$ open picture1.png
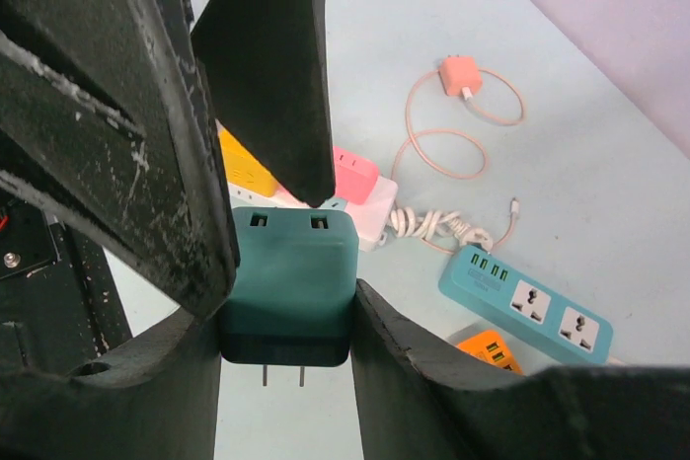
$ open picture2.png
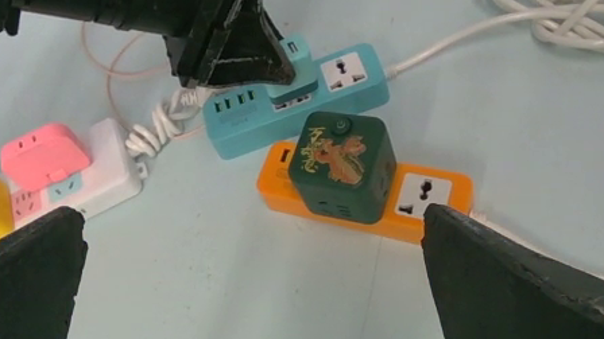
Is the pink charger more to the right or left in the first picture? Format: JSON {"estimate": "right"}
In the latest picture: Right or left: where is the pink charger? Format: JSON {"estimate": "left"}
